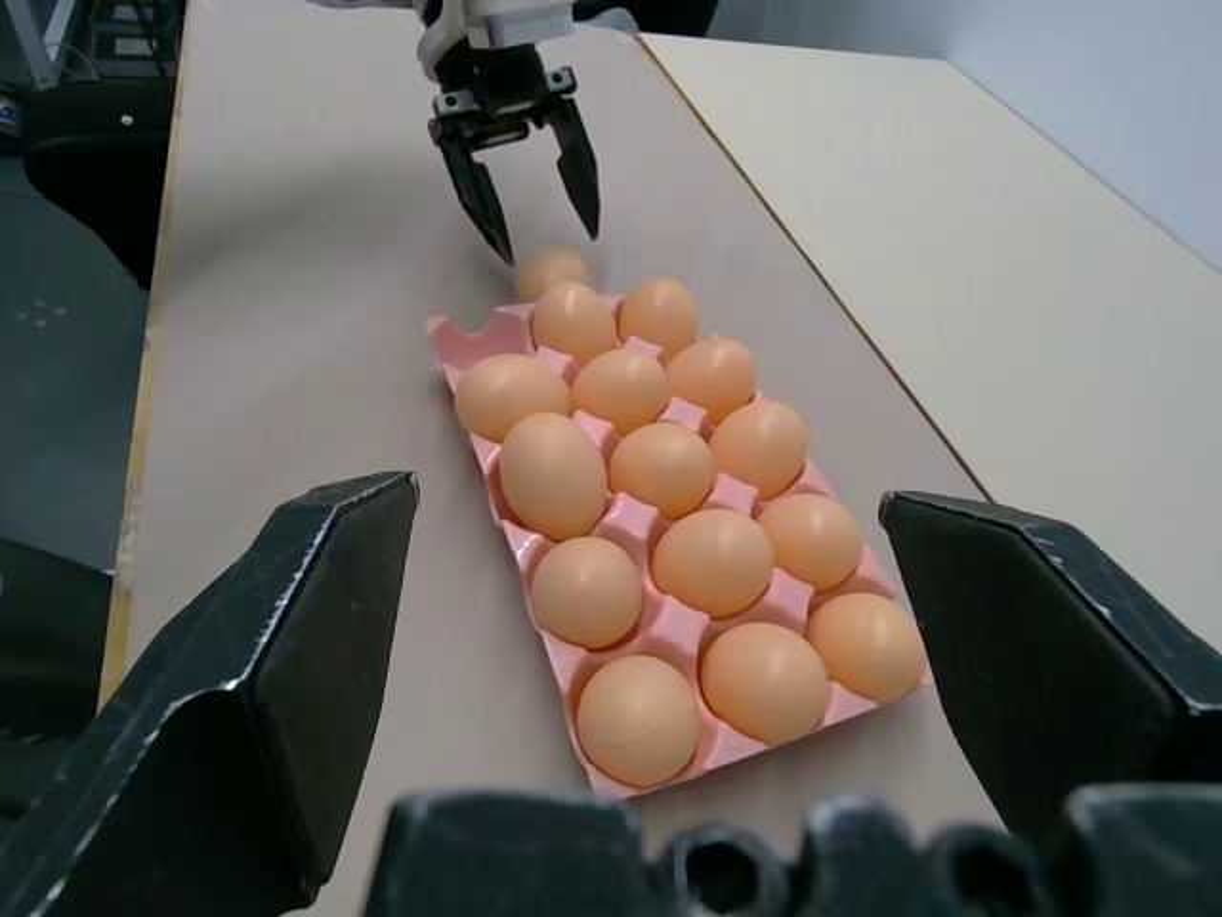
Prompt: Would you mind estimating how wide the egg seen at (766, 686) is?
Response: 0.042 metres

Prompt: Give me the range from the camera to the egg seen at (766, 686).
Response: 0.241 metres

